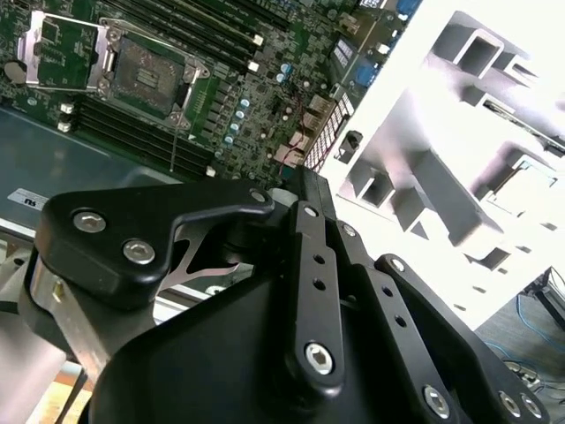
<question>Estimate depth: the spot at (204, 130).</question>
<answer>about 34.3 cm</answer>
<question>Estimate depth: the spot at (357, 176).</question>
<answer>about 37.9 cm</answer>
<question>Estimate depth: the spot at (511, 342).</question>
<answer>about 172.0 cm</answer>
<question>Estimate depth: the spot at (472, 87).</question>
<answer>about 33.3 cm</answer>
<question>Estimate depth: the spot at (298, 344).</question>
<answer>about 6.3 cm</answer>
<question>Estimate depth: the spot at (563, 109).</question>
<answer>about 34.1 cm</answer>
